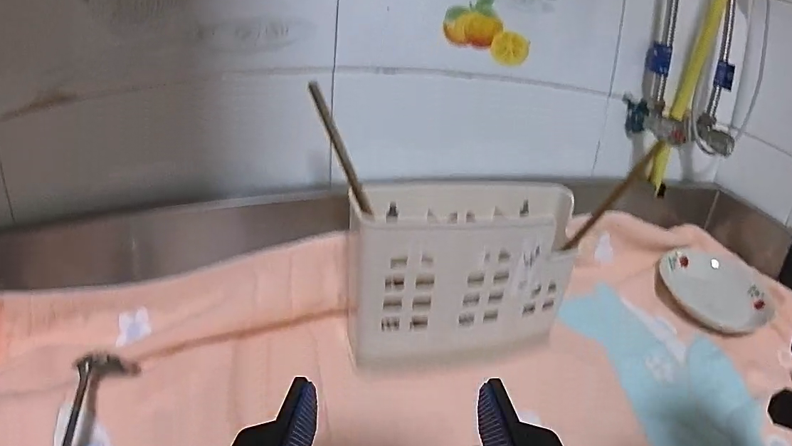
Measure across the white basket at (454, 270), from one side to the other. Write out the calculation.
Physical span ≈ 14.3 cm
Opposite edges: (461, 184), (463, 356)
Span in the image = √((463 − 461)² + (356 − 184)²) = 172 px
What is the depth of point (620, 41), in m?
0.413
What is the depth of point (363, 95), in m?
0.370
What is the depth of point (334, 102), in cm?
36.5
